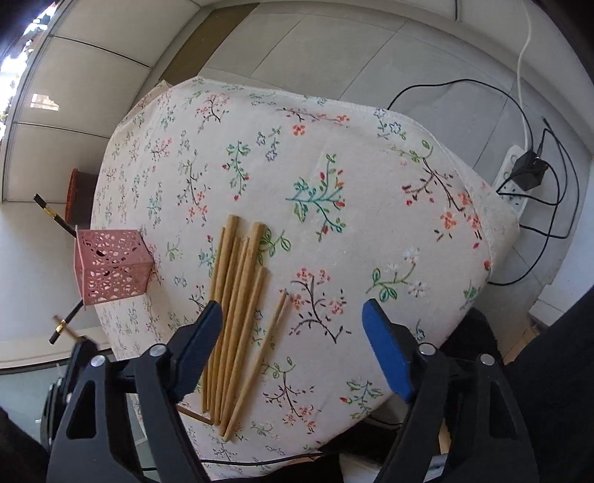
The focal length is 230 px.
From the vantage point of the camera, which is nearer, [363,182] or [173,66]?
[363,182]

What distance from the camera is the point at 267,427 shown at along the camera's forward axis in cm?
18.0

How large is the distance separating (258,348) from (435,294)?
0.471 ft

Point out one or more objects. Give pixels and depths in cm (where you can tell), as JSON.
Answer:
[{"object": "white power strip", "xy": [516, 186]}, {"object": "floral tablecloth", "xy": [334, 149], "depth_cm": 14.5}]

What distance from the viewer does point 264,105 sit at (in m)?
0.176

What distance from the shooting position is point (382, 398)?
0.437ft

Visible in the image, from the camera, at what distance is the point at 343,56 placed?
0.389 m

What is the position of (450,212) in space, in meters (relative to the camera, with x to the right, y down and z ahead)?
(0.094, -0.020, 0.113)

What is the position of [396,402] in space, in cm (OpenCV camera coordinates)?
(21.9, 33.3, 36.5)

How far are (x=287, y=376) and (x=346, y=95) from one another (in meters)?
0.491

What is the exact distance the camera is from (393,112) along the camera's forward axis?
142 mm

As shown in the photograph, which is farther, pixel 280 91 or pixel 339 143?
pixel 280 91

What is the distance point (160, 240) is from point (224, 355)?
156 millimetres

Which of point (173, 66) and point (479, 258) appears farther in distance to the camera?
point (173, 66)

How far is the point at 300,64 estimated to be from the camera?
17.29 inches

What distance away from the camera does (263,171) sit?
17.3 centimetres

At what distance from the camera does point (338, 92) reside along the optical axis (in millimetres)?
402

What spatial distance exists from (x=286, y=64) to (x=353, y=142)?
51.4cm
